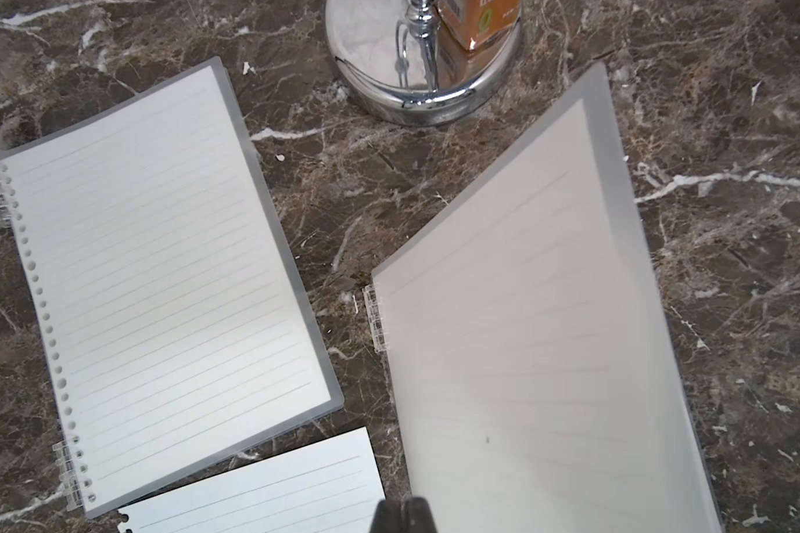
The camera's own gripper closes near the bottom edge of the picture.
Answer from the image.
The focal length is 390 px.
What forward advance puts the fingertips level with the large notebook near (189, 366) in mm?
Still 159 millimeters.
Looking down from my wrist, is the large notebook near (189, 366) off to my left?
yes
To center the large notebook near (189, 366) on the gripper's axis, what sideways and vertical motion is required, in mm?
It's 145 millimeters left and 73 millimeters down in the gripper's frame.
